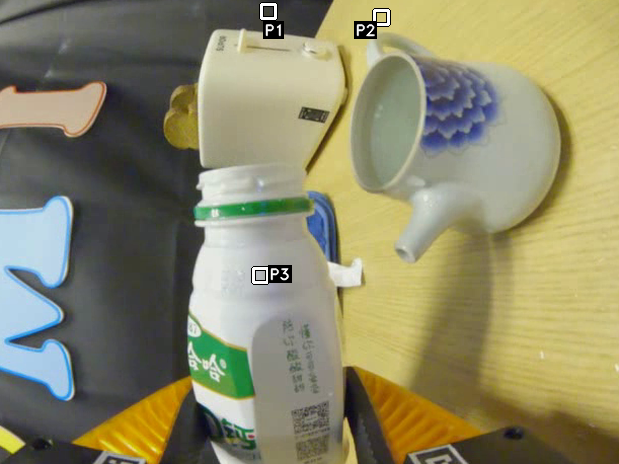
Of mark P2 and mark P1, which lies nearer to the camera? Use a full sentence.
For mark P2 versus mark P1, closer to the camera is mark P2.

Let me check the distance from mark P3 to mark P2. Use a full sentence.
Between mark P3 and mark P2, the distance is 30.6 cm.

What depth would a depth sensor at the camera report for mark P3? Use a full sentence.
From the viewpoint of this photo, mark P3 is 8.7 cm away.

